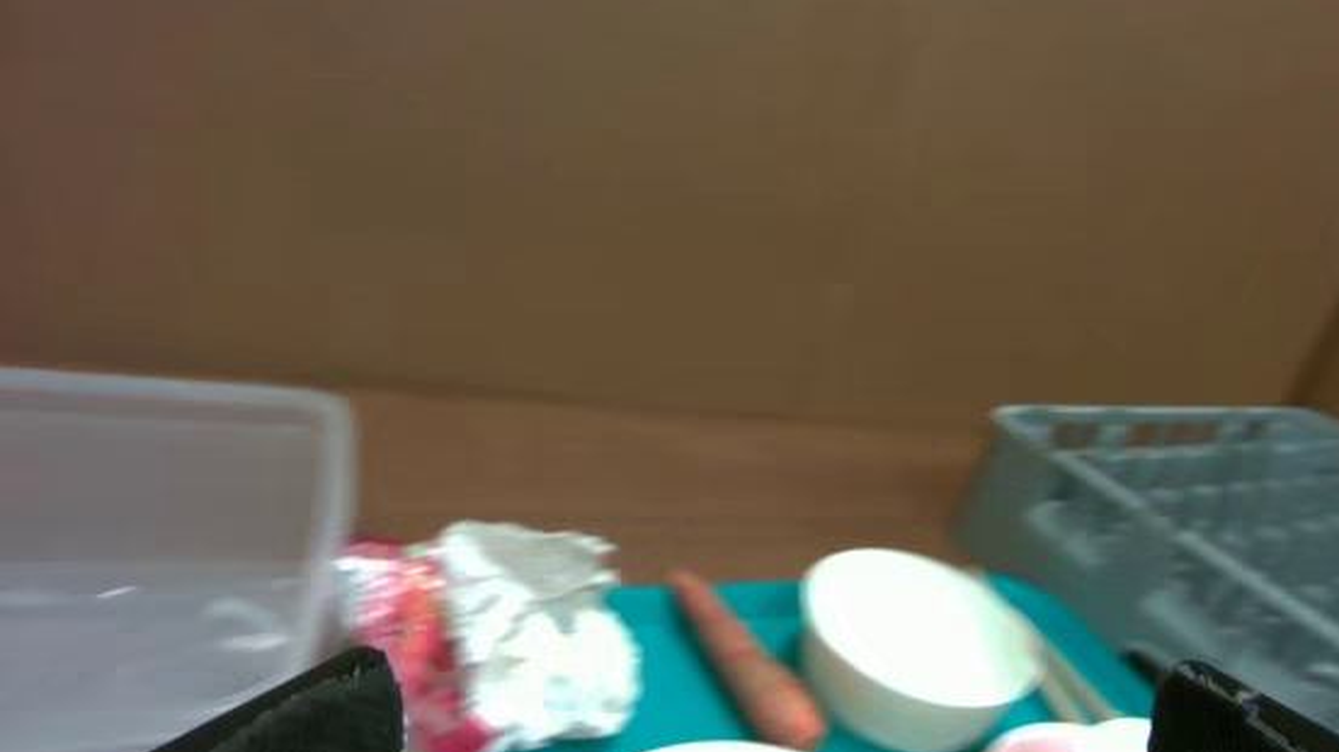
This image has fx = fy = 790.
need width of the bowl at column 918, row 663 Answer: 11.7 centimeters
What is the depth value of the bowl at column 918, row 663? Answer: 40.9 centimeters
